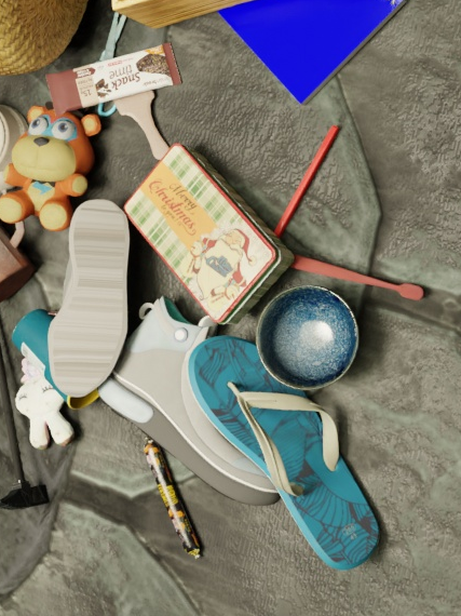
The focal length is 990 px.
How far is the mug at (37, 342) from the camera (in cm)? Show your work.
Edge pixels: (25, 315), (79, 408)
Actual size across the line of sight ≈ 13.4 cm
Apparent size = √((79 − 25)² + (408 − 315)²) = 108 px
Distance from the camera = focal length × actual size / apparent size = 990 × 13.4 / 108 = 122.8 cm
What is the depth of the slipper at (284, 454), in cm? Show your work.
Edge pixels: (200, 342), (371, 555)
Actual size across the line of sight ≈ 29.9 cm
Apparent size = √((371 − 200)² + (555 − 342)²) = 273 px
Distance from the camera = focal length × actual size / apparent size = 990 × 29.9 / 273 = 108.4 cm
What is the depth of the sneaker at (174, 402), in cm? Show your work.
Edge pixels: (115, 367), (278, 498)
Actual size across the line of sight ≈ 24.1 cm
Apparent size = √((278 − 115)² + (498 − 367)²) = 209 px
Distance from the camera = focal length × actual size / apparent size = 990 × 24.1 / 209 = 114.2 cm
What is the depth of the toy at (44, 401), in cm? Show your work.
Edge pixels: (25, 356), (60, 446)
Actual size across the line of sight ≈ 12.2 cm
Apparent size = √((60 − 25)² + (446 − 356)²) = 97 px
Distance from the camera = focal length × actual size / apparent size = 990 × 12.2 / 97 = 124.5 cm
